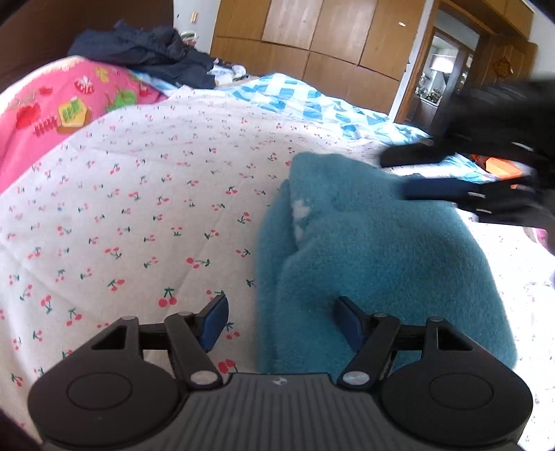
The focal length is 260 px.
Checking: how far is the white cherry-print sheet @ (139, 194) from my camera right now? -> Close to 24.8 cm.
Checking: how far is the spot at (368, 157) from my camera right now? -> Close to 46.7 cm.
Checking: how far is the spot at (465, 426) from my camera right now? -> Close to 3.5 cm.
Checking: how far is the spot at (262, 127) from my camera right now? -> Close to 46.9 cm.
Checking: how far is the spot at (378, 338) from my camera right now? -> Close to 7.9 cm.
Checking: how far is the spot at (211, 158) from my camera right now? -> Close to 32.1 cm.
